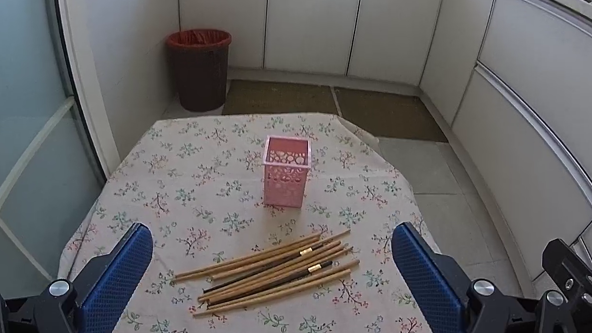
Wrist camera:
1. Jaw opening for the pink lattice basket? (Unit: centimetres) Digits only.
6.9
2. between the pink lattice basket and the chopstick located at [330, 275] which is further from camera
pink lattice basket
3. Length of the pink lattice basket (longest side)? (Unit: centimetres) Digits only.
12.0
